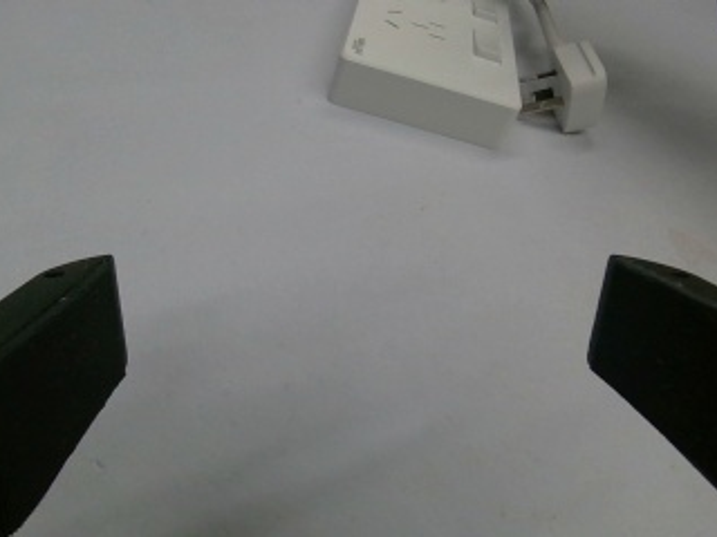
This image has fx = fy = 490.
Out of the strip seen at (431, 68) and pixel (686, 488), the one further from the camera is the strip seen at (431, 68).
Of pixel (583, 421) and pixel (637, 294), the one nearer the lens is pixel (637, 294).
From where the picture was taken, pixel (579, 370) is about 177 mm away.
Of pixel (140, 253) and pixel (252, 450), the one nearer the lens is pixel (252, 450).
